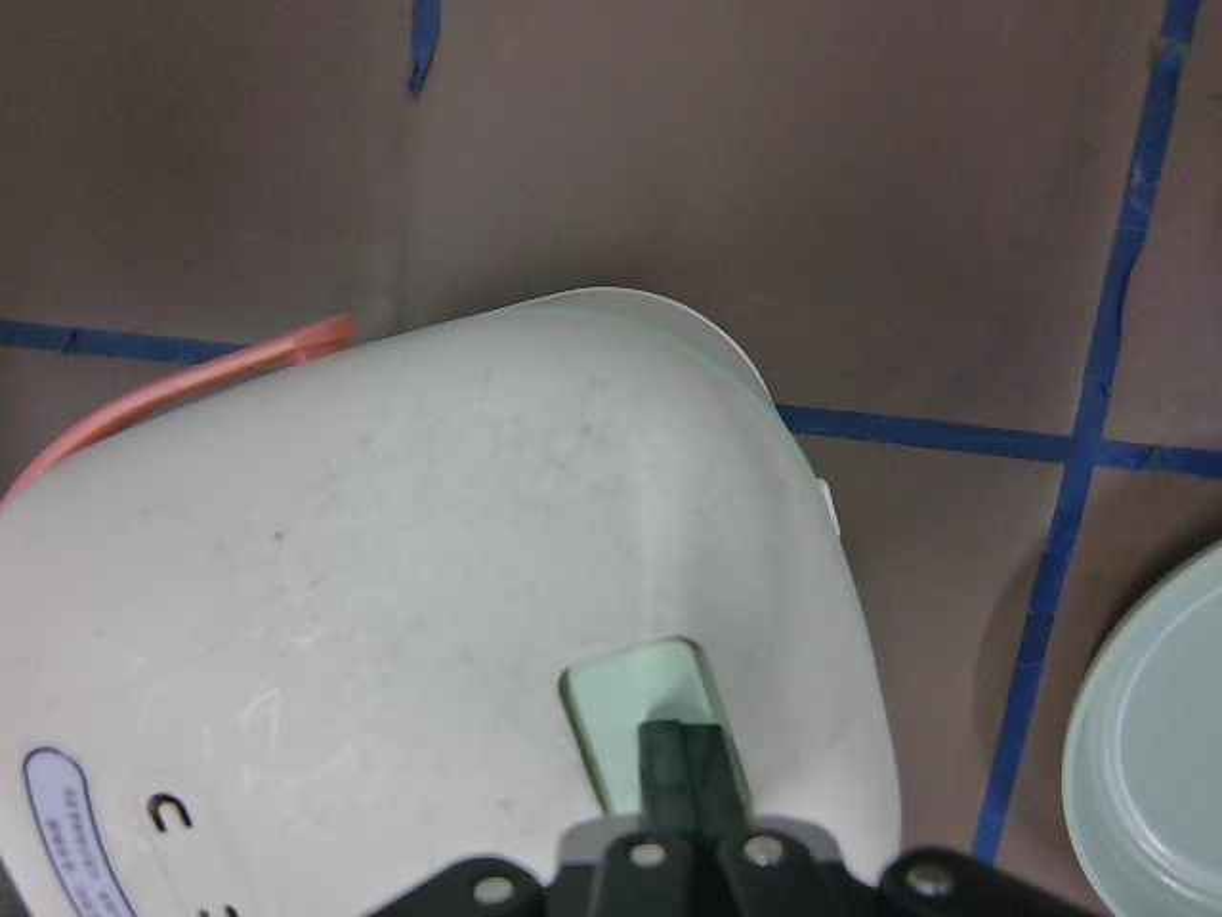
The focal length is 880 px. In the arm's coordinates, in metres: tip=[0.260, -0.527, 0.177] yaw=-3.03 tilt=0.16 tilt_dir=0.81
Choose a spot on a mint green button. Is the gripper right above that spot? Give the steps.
Mint green button: pixel (621, 713)
Going straight down, the gripper lands at: (705, 522)
Gap right in the image ≈ -0.010 m
Gap up in the image ≈ 0.015 m (measured in the arm's xy plane; from this camera angle, the point appears below the landing spot)
Image right, in the arm's axes = (cos(yaw), sin(yaw)) = (cos(-3.03), sin(-3.03)) = (-0.994, -0.111)
Image up, in the arm's axes = (-sin(yaw), cos(yaw)) = (0.111, -0.994)
Move = gap right × image right + gap up × image up = -0.010 × (-0.994, -0.111) + 0.015 × (0.111, -0.994) = (0.012, -0.014) m
New position = tip + move = (0.260, -0.527) + (0.012, -0.014) = (0.272, -0.541) m
Distance to move = √(0.012² + (-0.014)²) = 0.018 m
Lined up (within 0.02 m)? 0.018 < 0.02, so yes
